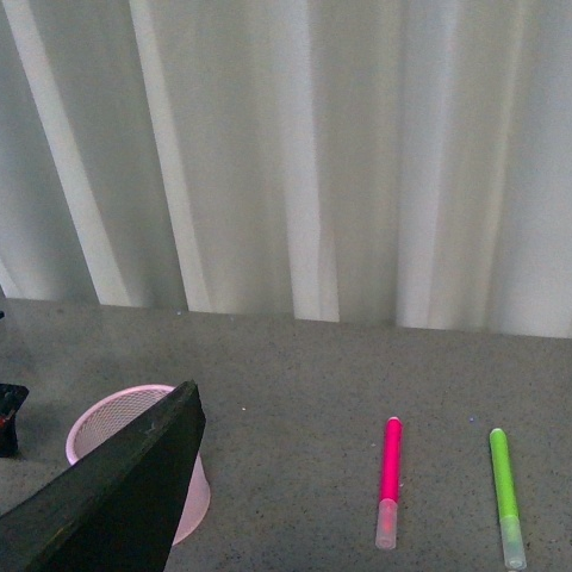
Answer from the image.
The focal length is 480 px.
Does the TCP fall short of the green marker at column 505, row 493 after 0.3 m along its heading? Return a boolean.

false

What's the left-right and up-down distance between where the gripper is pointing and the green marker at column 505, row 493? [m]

0.122 m right, then 0.275 m down

